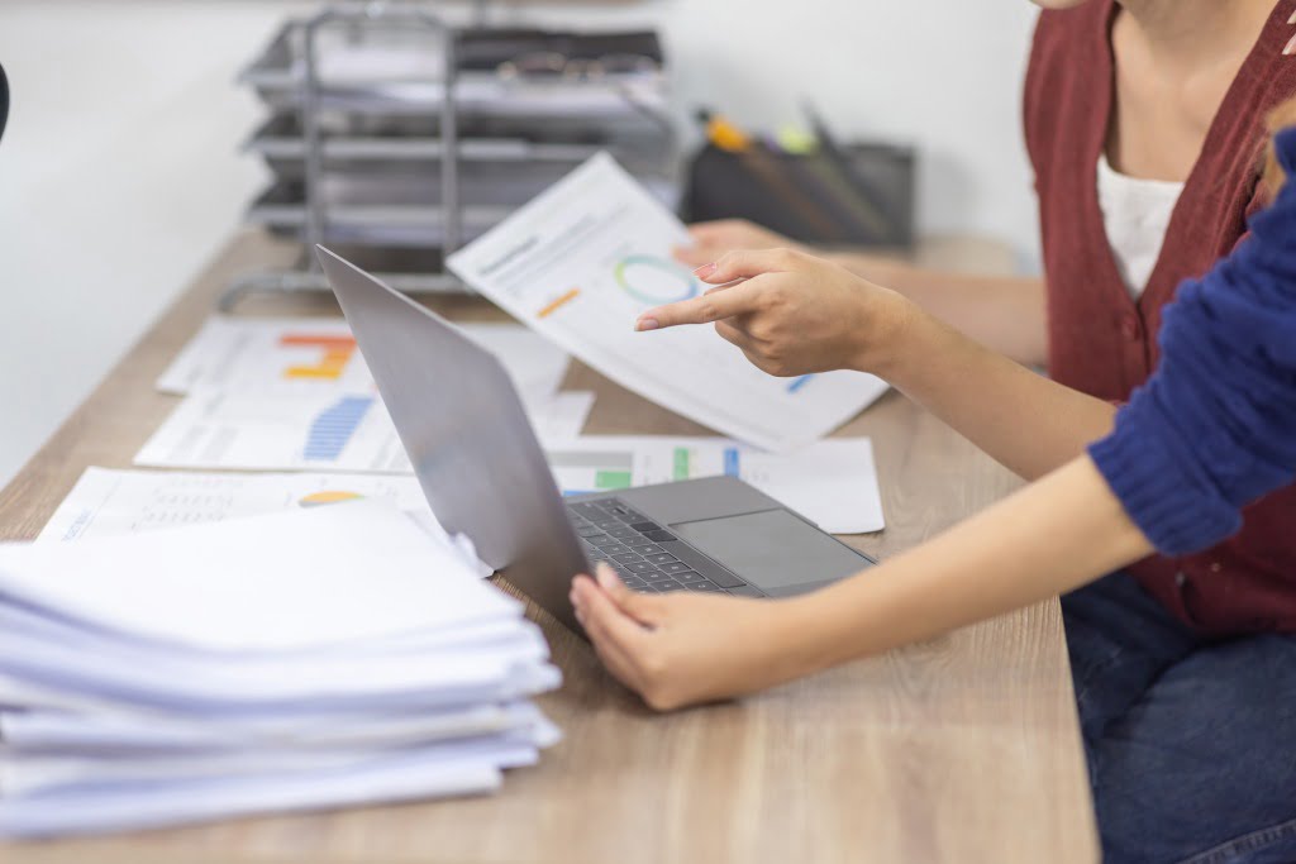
Give me the depth of the laptop @ (527, 495). A rough figure will do. Say it as you would aloud.
Answer:
One hundred ten centimetres
Tell me the distance between the pen holder @ (809, 192) and the metal paper tray @ (391, 211). A rough figure will do. Say it as you would aloud.
Answer:
Thirty-five centimetres
How far is pixel (277, 354) from me, looking through this camera? A rough figure will do. Say it as you would aloud.
Answer:
One hundred fifty-four centimetres
From the camera's point of view, is the pen holder or pixel (715, 543) farther away?
Answer:
The pen holder
Estimate how far from the lens the metal paper tray @ (391, 211) is. A rough figure will do. Say it as you would aloud.
Answer:
One hundred sixty-four centimetres
